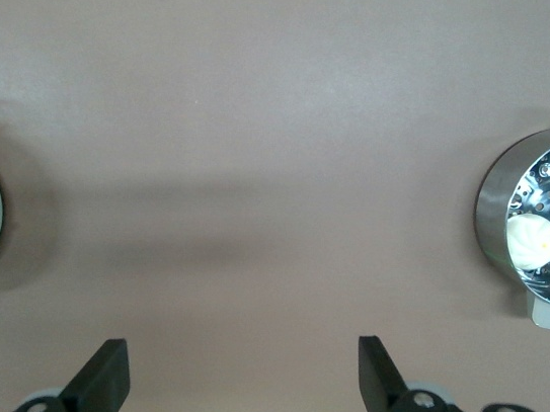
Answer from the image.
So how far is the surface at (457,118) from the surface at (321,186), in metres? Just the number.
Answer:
0.208
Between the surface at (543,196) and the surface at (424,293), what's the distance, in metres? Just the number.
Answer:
0.218
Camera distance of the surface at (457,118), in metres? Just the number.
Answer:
0.539
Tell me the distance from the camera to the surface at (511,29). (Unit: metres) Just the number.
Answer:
0.515
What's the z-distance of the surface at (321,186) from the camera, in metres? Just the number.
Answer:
0.561
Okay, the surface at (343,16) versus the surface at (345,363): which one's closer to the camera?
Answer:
surface at (343,16)
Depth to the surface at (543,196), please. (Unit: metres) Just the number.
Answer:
0.563
